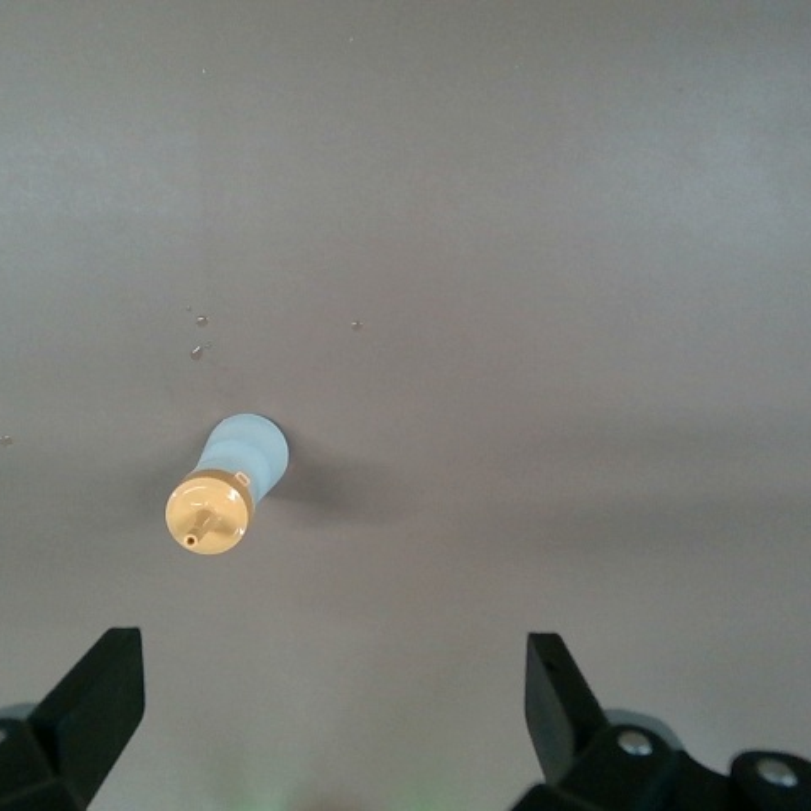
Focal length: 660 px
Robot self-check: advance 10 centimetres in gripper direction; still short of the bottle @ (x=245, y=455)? yes
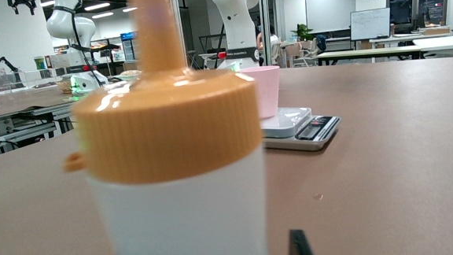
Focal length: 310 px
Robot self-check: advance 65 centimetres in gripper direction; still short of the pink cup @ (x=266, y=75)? no
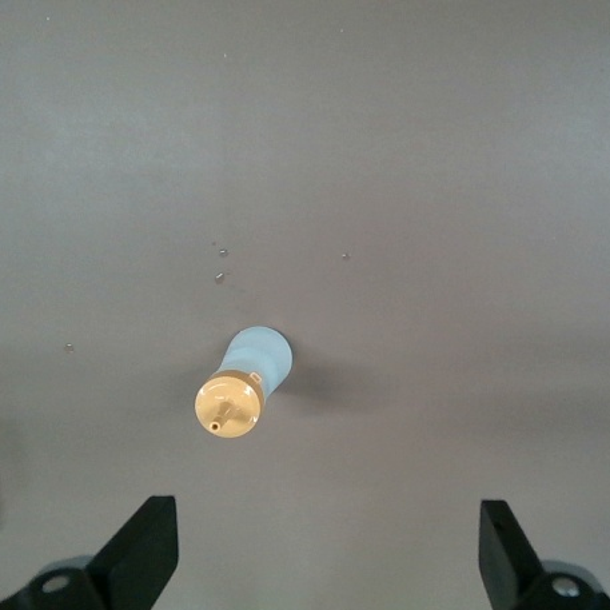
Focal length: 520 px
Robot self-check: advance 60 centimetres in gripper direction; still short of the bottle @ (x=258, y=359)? no
